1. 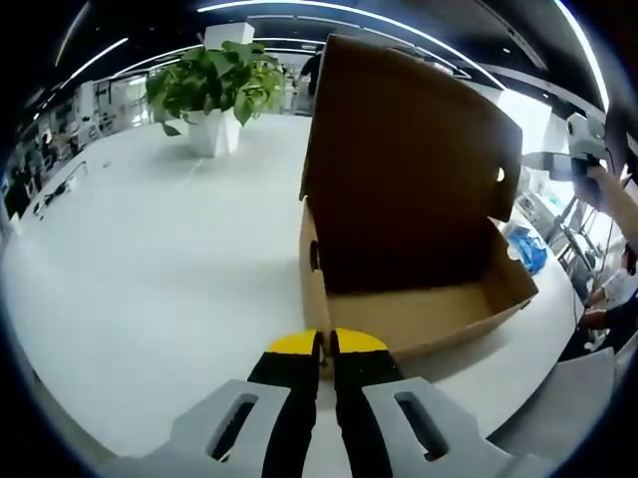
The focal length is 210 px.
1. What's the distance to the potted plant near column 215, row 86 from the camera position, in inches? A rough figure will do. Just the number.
12
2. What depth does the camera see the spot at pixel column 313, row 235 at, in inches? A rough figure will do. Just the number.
6
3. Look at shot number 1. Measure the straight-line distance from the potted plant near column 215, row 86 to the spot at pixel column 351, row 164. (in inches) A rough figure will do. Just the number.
14
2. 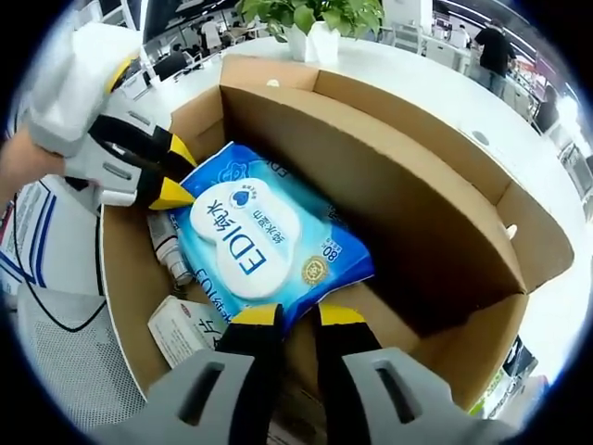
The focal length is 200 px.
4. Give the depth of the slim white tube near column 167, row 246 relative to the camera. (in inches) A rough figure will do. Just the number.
6
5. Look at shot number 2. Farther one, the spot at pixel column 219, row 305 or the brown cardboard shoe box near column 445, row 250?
spot at pixel column 219, row 305
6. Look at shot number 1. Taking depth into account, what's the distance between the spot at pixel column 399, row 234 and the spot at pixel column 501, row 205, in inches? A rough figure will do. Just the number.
7
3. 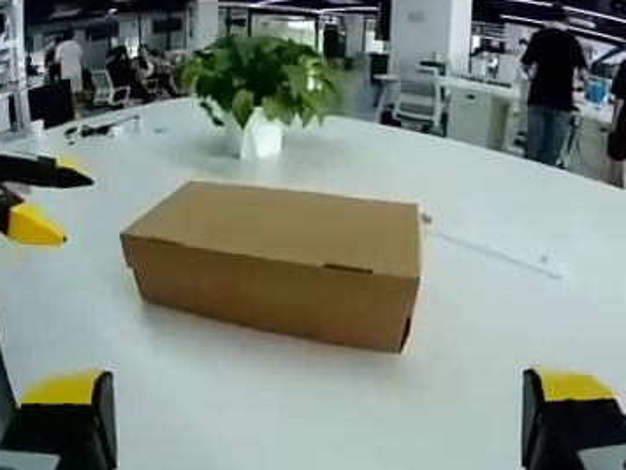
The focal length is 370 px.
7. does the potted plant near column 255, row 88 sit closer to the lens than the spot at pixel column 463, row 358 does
nope
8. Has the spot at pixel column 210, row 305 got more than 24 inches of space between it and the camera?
nope
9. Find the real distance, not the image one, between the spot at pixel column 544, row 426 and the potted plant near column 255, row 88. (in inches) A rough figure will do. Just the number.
31
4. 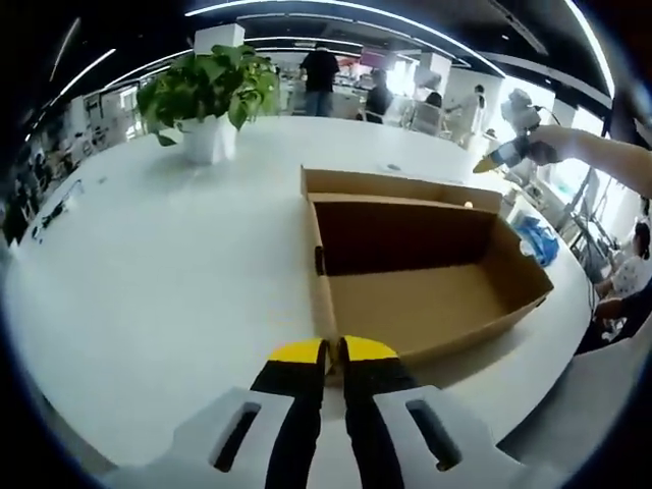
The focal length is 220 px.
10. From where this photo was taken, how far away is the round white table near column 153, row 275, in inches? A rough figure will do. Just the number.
8
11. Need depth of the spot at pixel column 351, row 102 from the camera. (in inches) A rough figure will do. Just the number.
100
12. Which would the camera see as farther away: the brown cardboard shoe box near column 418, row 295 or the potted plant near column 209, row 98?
potted plant
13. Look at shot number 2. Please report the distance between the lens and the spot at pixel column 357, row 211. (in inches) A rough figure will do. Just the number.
5
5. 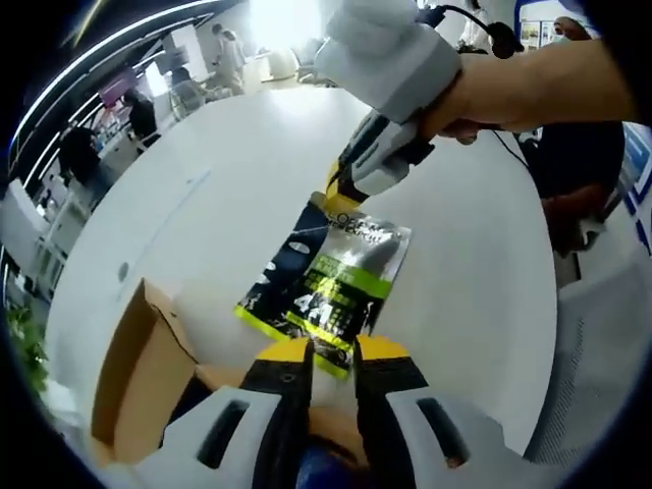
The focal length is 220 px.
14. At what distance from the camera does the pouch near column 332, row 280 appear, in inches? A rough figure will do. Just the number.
8
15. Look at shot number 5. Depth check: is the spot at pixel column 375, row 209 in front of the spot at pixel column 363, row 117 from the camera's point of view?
yep
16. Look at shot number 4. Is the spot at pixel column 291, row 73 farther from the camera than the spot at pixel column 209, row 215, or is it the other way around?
spot at pixel column 291, row 73
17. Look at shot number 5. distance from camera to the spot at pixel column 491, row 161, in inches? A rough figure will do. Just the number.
11
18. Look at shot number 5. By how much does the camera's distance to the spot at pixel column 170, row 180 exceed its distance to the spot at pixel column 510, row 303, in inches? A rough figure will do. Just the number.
8
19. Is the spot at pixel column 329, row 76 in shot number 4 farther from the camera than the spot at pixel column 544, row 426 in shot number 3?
yep
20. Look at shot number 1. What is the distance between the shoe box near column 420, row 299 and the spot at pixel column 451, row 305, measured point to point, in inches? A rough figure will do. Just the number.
2
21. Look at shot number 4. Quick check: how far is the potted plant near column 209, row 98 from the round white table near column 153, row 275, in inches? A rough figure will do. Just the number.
14
